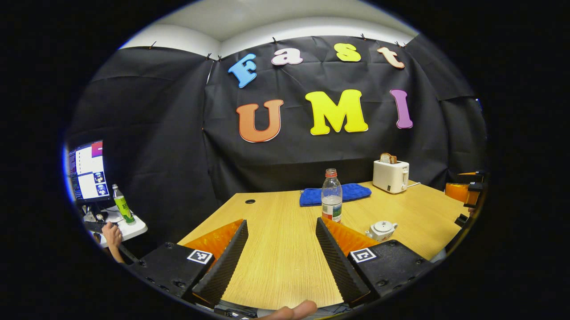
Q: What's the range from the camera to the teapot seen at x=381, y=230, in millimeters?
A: About 223 mm.
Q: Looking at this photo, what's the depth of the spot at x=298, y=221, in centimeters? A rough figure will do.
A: Close to 44 cm.
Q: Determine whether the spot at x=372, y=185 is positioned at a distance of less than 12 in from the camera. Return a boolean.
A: False
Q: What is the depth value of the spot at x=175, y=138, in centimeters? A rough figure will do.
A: I'd estimate 57 cm.
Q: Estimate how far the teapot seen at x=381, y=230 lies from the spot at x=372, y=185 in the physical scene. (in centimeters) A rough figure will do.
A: About 51 cm, straight-line.
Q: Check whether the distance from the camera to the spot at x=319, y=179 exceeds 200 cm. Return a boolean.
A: False
